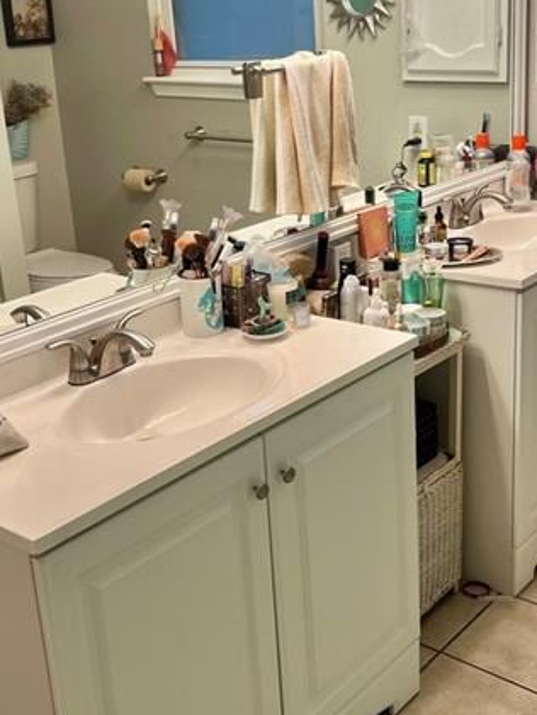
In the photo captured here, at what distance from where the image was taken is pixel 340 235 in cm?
248

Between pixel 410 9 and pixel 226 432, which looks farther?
pixel 410 9

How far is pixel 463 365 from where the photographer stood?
2.43m

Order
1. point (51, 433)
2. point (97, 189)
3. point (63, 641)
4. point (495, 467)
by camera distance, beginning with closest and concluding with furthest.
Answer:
1. point (63, 641)
2. point (51, 433)
3. point (97, 189)
4. point (495, 467)

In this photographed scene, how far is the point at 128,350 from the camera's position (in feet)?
6.27

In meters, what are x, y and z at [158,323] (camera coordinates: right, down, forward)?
(-0.22, -0.07, 2.06)

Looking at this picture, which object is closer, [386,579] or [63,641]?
[63,641]

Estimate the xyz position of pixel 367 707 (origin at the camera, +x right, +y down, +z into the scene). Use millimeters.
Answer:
(202, 710, 2070)

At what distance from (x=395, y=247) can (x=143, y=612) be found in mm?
1352

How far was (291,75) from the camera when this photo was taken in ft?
7.39

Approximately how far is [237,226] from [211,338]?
0.37 meters

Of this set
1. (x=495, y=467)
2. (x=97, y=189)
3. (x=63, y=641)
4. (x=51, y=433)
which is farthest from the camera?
(x=495, y=467)

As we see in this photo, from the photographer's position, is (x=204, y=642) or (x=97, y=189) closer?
(x=204, y=642)

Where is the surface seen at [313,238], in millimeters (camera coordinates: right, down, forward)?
(109, -287, 2415)

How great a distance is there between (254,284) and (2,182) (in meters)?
0.53

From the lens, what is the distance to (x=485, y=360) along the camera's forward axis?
2397 mm

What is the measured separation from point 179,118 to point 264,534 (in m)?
0.96

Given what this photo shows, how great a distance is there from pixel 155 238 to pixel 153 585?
826 mm

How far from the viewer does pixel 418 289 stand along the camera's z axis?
236 cm

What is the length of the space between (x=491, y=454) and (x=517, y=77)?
4.02ft

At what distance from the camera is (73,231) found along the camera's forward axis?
1.98 m

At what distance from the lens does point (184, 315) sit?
205 centimetres

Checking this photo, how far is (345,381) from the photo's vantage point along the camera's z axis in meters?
1.81
